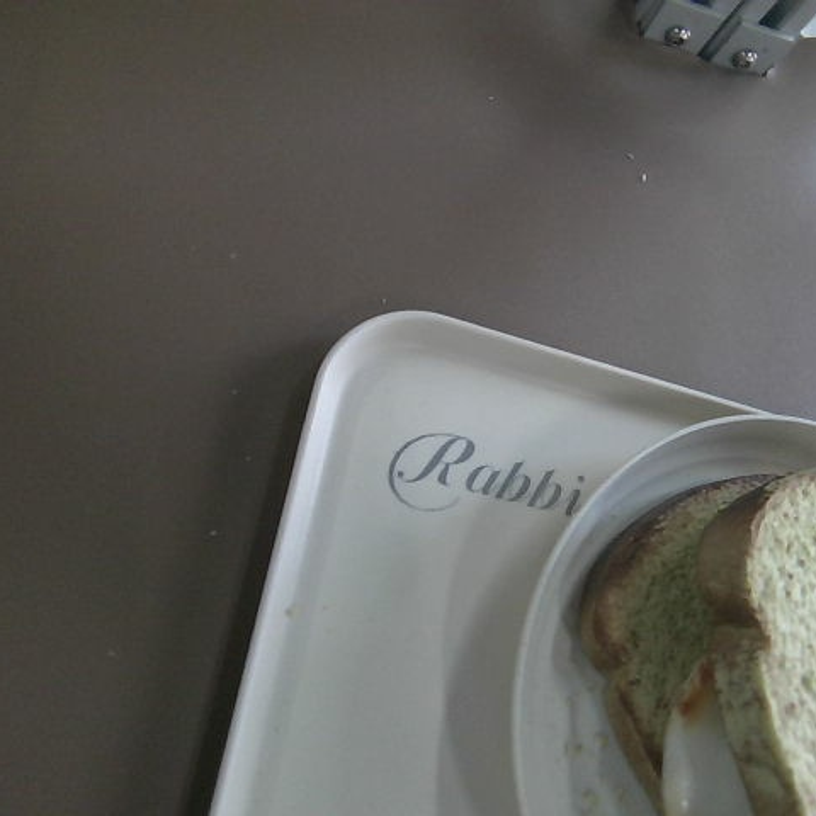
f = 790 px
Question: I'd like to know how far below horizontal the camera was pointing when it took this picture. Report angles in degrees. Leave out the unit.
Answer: 70

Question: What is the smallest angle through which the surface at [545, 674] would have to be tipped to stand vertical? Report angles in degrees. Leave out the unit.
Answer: 76

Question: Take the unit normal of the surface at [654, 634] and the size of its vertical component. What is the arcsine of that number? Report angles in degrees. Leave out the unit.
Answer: 61

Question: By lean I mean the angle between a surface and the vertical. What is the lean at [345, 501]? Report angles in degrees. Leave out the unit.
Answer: 90

